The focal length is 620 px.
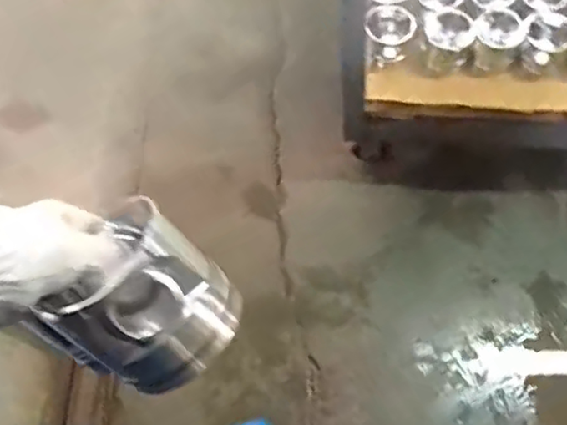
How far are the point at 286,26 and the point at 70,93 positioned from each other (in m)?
0.662

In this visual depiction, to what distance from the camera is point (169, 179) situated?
1512 mm

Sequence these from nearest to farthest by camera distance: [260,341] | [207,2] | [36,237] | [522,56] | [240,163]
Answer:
[36,237] → [522,56] → [260,341] → [240,163] → [207,2]

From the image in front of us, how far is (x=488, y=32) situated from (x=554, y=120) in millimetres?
231

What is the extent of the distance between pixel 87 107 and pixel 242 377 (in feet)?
3.210

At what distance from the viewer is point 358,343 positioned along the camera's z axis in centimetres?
134.8

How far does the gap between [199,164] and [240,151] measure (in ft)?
0.339

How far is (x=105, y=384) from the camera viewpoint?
126.9 centimetres

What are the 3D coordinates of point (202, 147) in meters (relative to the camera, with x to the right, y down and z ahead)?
(-0.194, -0.157, 1.558)

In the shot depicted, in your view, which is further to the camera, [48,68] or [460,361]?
[48,68]

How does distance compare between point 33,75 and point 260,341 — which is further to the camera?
point 33,75

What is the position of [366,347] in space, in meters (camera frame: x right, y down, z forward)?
(0.187, 0.303, 1.346)

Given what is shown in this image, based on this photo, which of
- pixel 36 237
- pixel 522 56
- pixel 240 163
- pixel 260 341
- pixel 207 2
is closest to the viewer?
pixel 36 237

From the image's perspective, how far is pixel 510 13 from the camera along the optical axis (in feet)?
3.907

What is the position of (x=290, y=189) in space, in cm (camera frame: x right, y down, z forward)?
(2.1, -5.2, 152.0)

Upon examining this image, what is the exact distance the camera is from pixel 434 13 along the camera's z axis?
121.4cm

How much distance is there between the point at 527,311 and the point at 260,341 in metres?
0.589

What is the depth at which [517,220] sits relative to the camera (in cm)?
138.8

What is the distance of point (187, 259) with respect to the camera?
0.388 m

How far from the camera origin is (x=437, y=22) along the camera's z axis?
1212mm

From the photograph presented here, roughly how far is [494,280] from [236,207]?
62.5 cm

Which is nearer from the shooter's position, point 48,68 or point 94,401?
point 94,401

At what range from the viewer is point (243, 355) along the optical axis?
1317 millimetres
